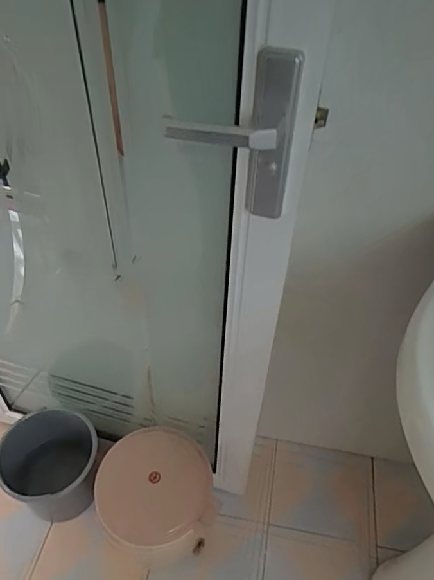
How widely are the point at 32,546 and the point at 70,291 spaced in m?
0.809

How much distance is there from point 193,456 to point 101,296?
822mm

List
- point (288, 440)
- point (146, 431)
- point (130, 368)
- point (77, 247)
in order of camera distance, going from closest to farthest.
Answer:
point (146, 431), point (288, 440), point (77, 247), point (130, 368)

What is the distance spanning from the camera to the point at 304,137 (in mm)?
500

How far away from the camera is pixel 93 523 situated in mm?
1059

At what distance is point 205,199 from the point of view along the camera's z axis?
1.148 m

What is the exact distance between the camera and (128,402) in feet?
3.372

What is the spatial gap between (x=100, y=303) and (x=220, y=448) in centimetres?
78.4

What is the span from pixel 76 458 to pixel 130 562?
0.274 metres

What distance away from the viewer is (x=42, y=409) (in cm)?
107.7

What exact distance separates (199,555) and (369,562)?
0.387m

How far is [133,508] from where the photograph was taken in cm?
88.2

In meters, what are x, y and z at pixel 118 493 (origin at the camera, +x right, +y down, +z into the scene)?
(-0.193, 0.398, 0.909)

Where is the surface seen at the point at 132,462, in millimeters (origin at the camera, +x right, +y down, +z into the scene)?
(-170, 347, 932)

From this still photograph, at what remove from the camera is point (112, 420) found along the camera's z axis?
3.455 feet

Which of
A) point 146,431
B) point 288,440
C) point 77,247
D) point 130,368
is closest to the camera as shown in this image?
point 146,431

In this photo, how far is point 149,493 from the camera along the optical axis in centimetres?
89.2

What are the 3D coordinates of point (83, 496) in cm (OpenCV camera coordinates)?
(-31.2, 48.0, 108.0)

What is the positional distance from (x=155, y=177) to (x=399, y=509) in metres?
0.959

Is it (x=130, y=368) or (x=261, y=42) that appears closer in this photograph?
(x=261, y=42)

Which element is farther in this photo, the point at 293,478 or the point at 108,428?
the point at 293,478

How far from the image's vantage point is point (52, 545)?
1.036 metres

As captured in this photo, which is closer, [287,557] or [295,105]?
[295,105]
